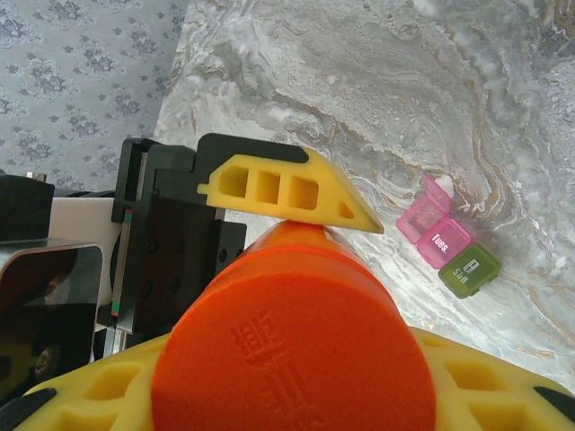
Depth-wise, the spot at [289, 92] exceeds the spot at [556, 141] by eighteen centimetres.
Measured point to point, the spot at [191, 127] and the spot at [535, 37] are forty-six centimetres apart.
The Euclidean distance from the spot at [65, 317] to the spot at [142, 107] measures sixty-eight centimetres.
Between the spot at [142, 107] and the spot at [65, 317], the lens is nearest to the spot at [65, 317].
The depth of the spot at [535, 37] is twenty-eight centimetres.
